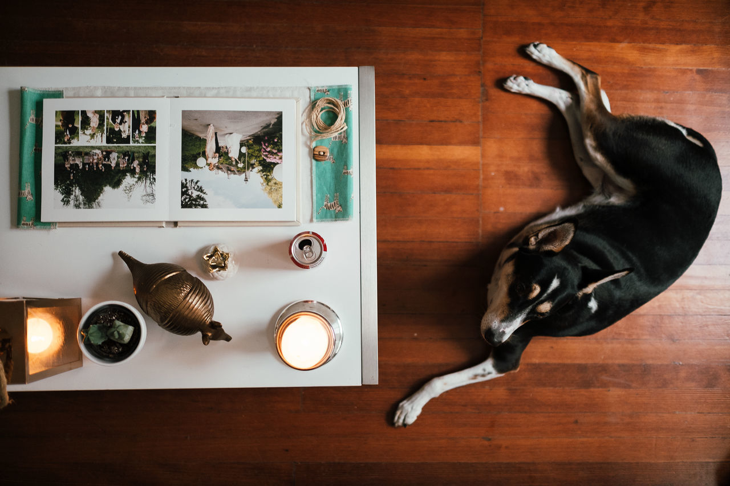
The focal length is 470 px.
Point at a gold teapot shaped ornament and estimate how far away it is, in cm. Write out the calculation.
Pixel: (174, 299)
Opposite edges: (119, 254), (228, 340)
Apparent size = sqrt((228 - 119)**2 + (340 - 254)**2) = 139 px
Actual size ~ 23.3 cm
Depth = focal length * actual size / apparent size = 470 * 23.3 / 139 = 78.8 cm
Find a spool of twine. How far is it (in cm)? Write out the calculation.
Pixel: (320, 124)
Opposite edges: (314, 142), (336, 98)
Apparent size = sqrt((336 - 314)**2 + (142 - 98)**2) = 49 px
Actual size ~ 9.1 cm
Depth = focal length * actual size / apparent size = 470 * 9.1 / 49 = 87.3 cm
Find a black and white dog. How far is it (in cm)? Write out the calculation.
Pixel: (596, 230)
Opposite edges: (397, 425), (672, 122)
Apparent size = sqrt((672 - 397)**2 + (425 - 122)**2) = 409 px
Actual size ~ 96.5 cm
Depth = focal length * actual size / apparent size = 470 * 96.5 / 409 = 110.9 cm
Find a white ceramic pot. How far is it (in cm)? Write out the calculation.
Pixel: (134, 339)
Opposite edges: (81, 350), (143, 317)
Apparent size = sqrt((143 - 81)**2 + (350 - 317)**2) = 70 px
Actual size ~ 11.8 cm
Depth = focal length * actual size / apparent size = 470 * 11.8 / 70 = 79.2 cm
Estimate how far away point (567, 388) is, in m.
1.33
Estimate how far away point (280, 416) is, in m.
1.29
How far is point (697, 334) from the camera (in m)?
1.34
